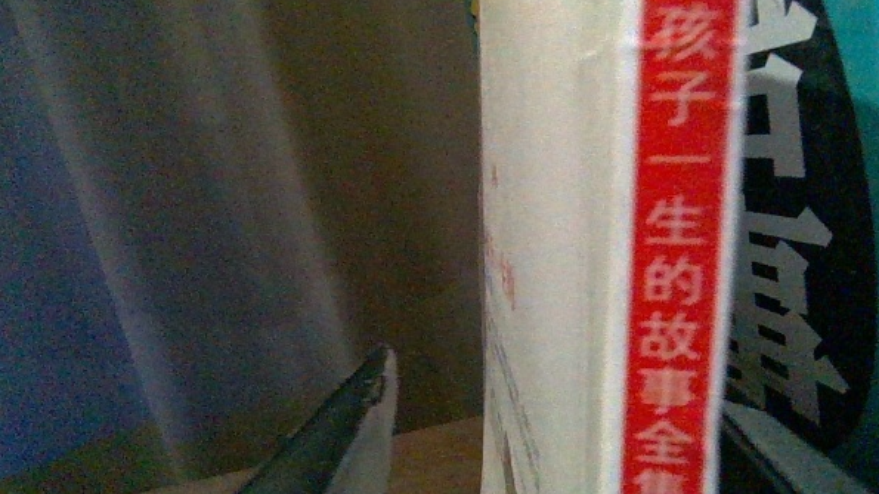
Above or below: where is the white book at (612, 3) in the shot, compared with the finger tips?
above
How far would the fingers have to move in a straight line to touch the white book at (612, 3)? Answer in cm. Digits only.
6.1
